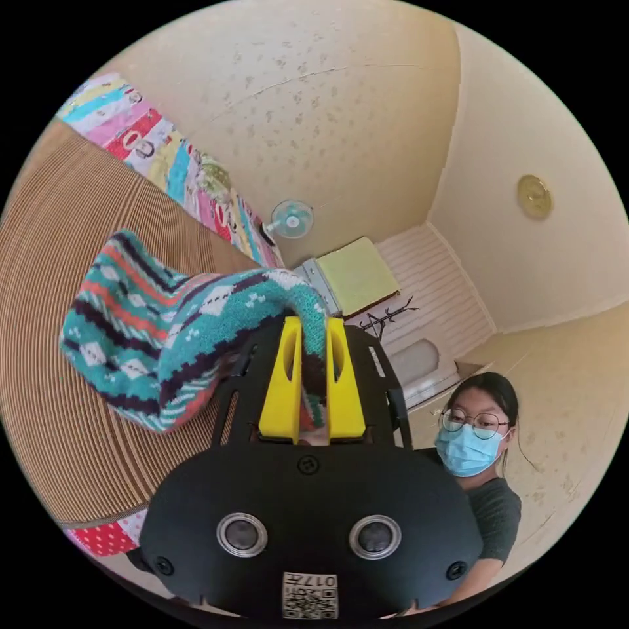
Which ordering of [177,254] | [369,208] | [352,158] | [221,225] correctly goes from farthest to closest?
[369,208] > [352,158] > [221,225] > [177,254]

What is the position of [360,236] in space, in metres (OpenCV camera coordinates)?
(0.691, -1.406, 2.824)

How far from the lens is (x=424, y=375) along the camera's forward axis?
109.95 inches

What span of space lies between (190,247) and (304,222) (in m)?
1.304

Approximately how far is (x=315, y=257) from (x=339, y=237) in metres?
0.516

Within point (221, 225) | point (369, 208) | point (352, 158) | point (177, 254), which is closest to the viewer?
point (177, 254)

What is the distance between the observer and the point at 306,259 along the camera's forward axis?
9.305 ft

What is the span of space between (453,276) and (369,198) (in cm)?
213.7

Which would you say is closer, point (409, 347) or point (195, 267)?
point (195, 267)

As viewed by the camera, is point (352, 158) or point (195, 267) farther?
point (352, 158)

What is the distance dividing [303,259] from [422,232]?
2409 millimetres

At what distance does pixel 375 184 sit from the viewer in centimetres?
185.4

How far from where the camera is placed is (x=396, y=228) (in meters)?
2.915

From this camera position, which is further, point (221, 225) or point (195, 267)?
point (221, 225)

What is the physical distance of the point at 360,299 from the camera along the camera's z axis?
9.177ft

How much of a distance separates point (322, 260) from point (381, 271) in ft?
3.195

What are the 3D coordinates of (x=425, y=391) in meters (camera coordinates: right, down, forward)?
(1.855, 1.196, 2.753)

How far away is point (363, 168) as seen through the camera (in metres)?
1.589

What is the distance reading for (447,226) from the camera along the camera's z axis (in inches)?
101.23

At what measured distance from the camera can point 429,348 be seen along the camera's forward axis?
9.279 ft

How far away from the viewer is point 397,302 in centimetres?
299.4

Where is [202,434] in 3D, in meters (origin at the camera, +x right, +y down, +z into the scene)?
(-0.247, 0.239, 0.307)

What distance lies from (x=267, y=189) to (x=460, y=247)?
3.223 metres
